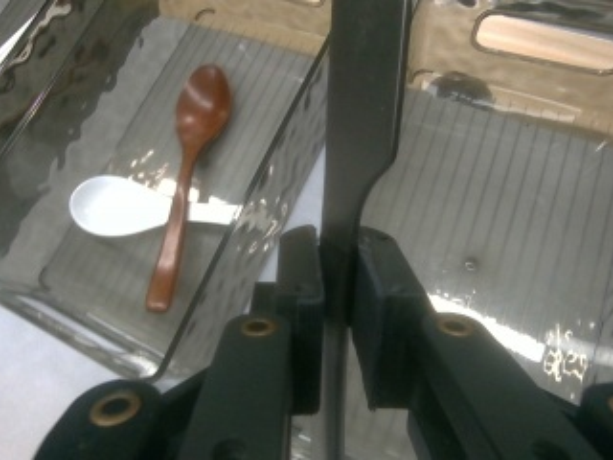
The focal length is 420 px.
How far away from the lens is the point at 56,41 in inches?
11.00

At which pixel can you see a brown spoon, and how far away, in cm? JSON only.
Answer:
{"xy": [182, 181], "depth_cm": 27.3}

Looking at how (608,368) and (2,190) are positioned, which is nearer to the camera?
(608,368)

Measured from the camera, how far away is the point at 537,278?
0.25 metres

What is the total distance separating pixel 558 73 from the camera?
256mm

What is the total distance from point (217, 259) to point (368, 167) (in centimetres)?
13.2

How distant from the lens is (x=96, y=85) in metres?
0.28

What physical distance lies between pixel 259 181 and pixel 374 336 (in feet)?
0.47

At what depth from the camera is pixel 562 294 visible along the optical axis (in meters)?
0.24

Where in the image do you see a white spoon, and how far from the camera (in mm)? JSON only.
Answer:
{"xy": [121, 206], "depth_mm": 278}

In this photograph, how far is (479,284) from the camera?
0.25 meters

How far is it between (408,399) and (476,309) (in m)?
0.19

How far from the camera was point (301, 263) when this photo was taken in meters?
0.08

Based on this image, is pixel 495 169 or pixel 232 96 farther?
pixel 232 96

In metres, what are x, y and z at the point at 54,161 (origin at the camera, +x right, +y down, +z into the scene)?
(-0.166, -0.045, 0.268)

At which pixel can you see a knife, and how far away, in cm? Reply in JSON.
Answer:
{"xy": [361, 106], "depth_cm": 7.7}

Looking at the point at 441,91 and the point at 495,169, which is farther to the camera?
the point at 441,91

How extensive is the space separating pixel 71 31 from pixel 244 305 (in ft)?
0.74

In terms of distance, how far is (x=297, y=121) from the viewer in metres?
0.23

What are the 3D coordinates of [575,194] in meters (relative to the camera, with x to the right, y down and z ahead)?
(0.165, -0.022, 0.258)
